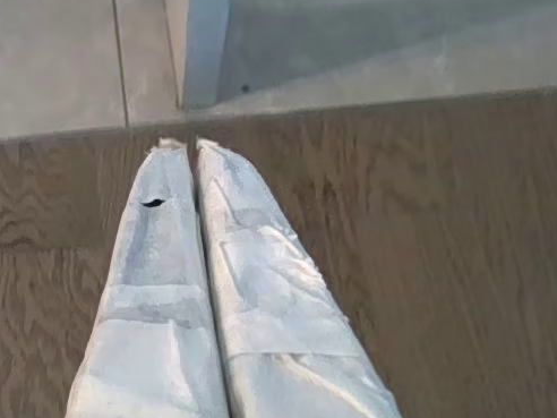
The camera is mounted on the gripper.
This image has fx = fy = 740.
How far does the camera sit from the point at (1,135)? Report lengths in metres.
0.779 m

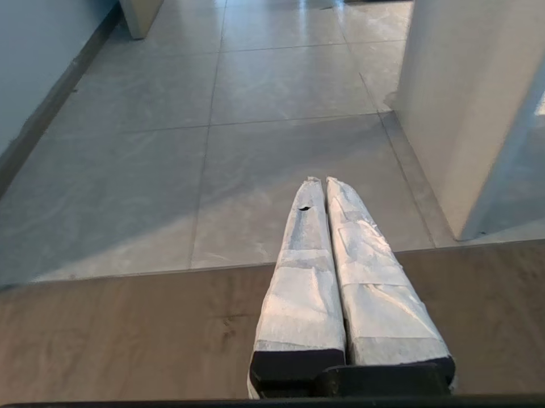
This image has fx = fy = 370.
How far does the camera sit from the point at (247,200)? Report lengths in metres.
1.068 m

